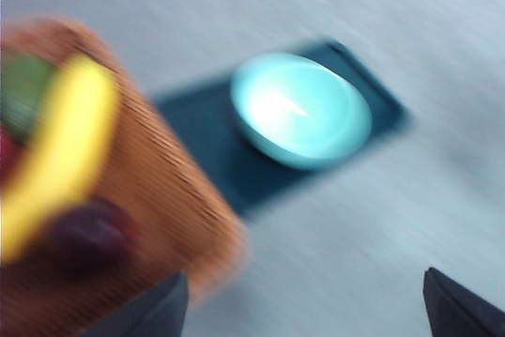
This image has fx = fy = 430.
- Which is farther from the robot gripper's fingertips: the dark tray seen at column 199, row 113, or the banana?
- the dark tray
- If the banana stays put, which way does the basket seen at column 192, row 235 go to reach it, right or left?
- left
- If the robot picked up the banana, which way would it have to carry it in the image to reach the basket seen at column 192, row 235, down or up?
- down
